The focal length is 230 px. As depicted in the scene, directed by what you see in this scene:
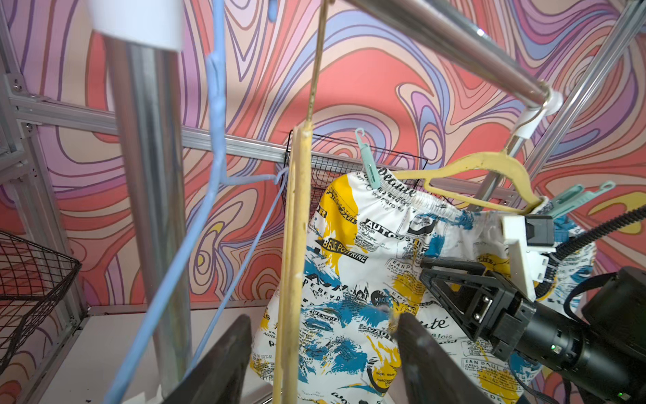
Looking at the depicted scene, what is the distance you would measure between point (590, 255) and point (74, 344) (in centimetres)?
97.0

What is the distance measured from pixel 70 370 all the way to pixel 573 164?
1.300m

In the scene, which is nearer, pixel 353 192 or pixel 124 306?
pixel 353 192

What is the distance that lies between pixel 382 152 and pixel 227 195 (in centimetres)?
40.3

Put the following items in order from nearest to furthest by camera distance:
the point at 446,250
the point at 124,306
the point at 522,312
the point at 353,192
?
the point at 522,312
the point at 353,192
the point at 446,250
the point at 124,306

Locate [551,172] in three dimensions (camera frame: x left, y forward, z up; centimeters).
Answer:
(-69.4, 69.1, 8.3)

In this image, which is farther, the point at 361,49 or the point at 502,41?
the point at 502,41

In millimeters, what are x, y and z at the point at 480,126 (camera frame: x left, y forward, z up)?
(-441, 637, 198)

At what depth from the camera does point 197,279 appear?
63.1 cm

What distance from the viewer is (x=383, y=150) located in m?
0.602

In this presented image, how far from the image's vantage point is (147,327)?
3.36 inches

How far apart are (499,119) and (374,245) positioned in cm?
57.8

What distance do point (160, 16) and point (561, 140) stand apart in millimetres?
977

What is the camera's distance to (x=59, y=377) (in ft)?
1.509

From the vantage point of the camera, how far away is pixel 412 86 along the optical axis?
542 mm

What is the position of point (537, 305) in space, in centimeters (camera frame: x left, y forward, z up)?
(-24.0, 25.6, -10.8)

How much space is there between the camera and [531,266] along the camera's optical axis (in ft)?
0.875

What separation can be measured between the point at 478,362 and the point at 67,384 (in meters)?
0.796

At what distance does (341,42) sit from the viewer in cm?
46.0

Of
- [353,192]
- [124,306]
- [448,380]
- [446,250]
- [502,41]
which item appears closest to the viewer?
[448,380]

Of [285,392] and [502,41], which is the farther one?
[502,41]

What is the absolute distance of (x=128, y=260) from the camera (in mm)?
550

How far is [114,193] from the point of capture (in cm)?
47.5
